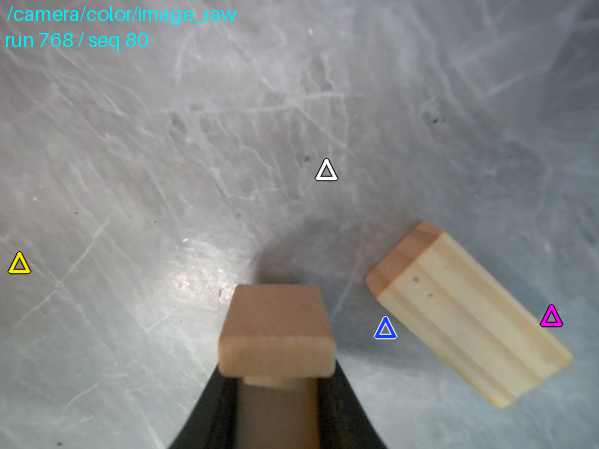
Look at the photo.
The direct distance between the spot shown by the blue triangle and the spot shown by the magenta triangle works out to 5.8 centimeters.
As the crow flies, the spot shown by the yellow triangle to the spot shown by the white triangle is 13.4 centimeters.
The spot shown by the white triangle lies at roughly 8.9 centimeters from the camera.
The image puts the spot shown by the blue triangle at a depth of 10.4 centimeters.
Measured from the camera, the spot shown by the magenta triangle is 10.1 centimeters away.
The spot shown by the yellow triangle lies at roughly 9.8 centimeters from the camera.
